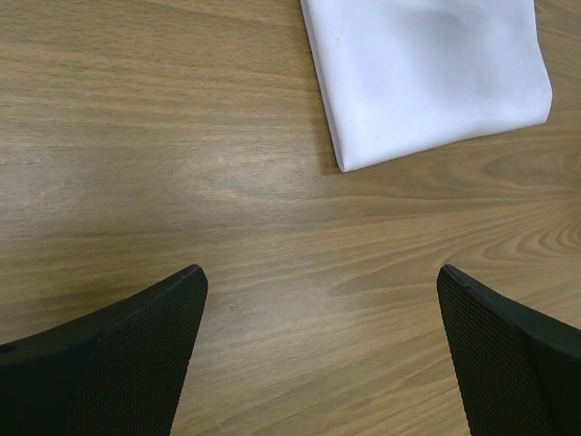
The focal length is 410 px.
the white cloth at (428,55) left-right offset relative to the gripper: 6.4 cm right
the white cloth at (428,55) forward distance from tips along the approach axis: 16.2 cm
